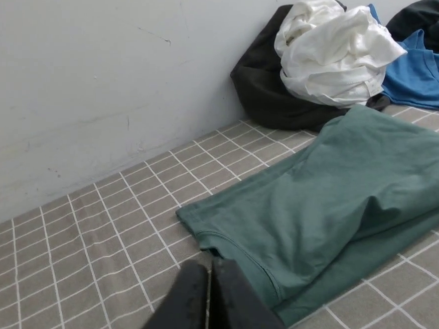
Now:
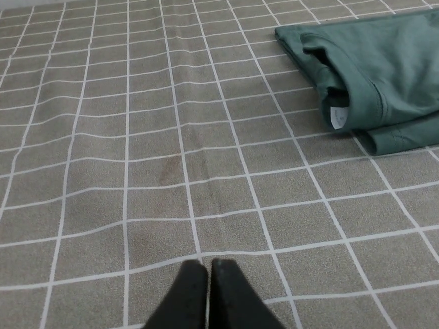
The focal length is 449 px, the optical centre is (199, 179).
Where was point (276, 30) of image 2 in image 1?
[177, 212]
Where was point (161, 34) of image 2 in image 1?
[79, 243]
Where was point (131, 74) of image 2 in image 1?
[62, 299]
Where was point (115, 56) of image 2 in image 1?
[43, 282]
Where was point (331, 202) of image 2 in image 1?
out of view
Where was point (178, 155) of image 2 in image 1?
out of view
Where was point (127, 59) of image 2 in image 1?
[54, 282]
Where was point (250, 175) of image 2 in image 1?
out of view
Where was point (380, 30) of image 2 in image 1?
[257, 202]
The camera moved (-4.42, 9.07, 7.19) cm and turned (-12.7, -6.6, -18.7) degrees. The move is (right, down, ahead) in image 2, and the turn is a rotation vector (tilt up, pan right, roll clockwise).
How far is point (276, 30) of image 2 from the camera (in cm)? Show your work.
Same point in image 1: (177, 212)
Lens distortion: small
With the camera's turn undone = (177, 212) rotated by (12.7, 6.6, 18.7) degrees = (235, 113)
Parallax in y = 113 − 30 = 83 px
Pixels from centre = 113 − 179 = -66 px
Depth = (focal length × move down − pixels from centre × move ahead) ÷ parallax = (449 × 9.07 − (-66) × 7.19) ÷ 83 = (4072.43 − (-474.54)) ÷ 83 = 4546.97 ÷ 83 = 54.8 cm
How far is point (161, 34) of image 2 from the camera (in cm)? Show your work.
Same point in image 1: (79, 243)
Lens distortion: small
With the camera's turn undone = (79, 243) rotated by (12.7, 6.6, 18.7) degrees = (134, 112)
Parallax in y = 112 − 34 = 78 px
Pixels from centre = 112 − 179 = -67 px
Depth = (focal length × move down − pixels from centre × move ahead) ÷ parallax = (449 × 9.07 − (-67) × 7.19) ÷ 78 = (4072.43 − (-481.73)) ÷ 78 = 4554.16 ÷ 78 = 58.4 cm
